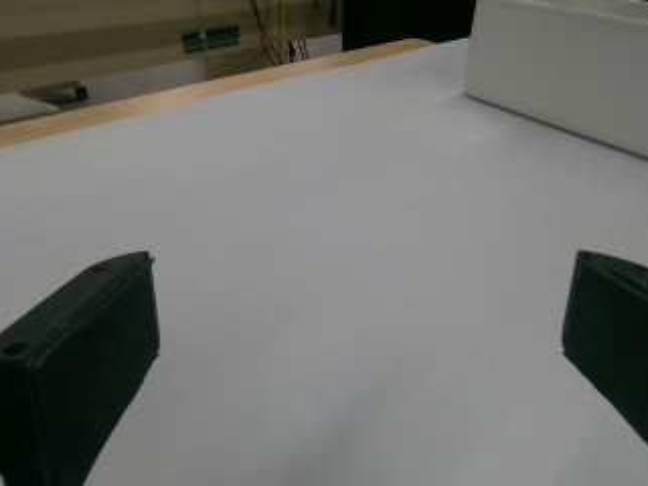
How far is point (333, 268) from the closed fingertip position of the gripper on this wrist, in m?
0.122

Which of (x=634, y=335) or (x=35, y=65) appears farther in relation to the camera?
(x=35, y=65)

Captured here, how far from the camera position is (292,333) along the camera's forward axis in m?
0.200

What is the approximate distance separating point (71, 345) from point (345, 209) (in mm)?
223

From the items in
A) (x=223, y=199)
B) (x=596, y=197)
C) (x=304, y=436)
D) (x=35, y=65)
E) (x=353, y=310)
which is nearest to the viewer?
(x=304, y=436)

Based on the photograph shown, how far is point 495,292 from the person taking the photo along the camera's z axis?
0.227 m

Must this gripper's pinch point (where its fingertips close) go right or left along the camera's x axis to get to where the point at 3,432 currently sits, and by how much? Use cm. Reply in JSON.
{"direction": "left", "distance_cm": 5.3}

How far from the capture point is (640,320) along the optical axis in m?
0.074

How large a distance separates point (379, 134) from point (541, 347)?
0.226m

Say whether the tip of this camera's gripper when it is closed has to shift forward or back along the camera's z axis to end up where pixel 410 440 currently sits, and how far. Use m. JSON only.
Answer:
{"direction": "forward", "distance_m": 0.049}

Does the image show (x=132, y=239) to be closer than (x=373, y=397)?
No

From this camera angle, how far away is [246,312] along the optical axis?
0.681 ft

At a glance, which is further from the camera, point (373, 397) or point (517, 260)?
point (517, 260)

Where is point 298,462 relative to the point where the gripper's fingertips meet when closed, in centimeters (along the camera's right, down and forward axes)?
(-1.6, 7.0, 4.0)

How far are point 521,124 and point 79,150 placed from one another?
0.373 m

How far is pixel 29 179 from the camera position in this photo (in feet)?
0.950

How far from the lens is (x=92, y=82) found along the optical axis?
6.733 ft

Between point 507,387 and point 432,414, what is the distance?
3.6cm

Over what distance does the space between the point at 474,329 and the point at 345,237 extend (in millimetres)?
89

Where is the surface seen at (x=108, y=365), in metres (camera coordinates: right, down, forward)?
(-0.038, 0.022, 0.077)

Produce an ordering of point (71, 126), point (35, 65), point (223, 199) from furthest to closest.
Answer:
point (35, 65) → point (71, 126) → point (223, 199)

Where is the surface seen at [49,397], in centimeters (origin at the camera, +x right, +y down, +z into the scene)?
(-4.0, 2.3, 6.3)

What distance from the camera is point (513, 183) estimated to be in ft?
1.040

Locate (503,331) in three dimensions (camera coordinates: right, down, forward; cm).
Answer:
(8.4, 4.1, 20.7)

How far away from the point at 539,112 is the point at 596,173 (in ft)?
0.301

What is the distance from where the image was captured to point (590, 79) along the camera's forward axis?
1.173 feet

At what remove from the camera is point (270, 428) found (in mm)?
163
